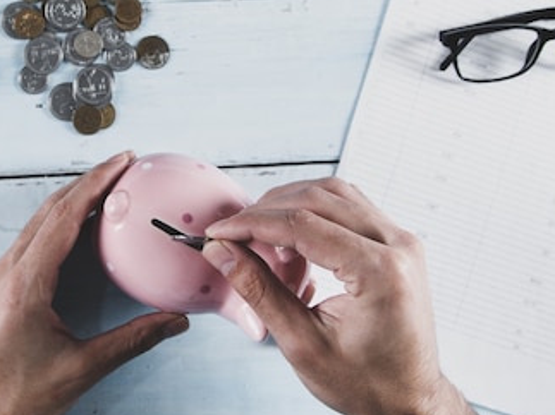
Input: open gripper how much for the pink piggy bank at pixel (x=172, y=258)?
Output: That'd be about 9.0 centimeters.
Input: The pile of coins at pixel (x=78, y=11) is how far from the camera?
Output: The camera is 89.2 centimeters from the pile of coins at pixel (x=78, y=11).
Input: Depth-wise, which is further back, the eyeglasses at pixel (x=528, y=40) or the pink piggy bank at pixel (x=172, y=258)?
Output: The eyeglasses is the farther one.
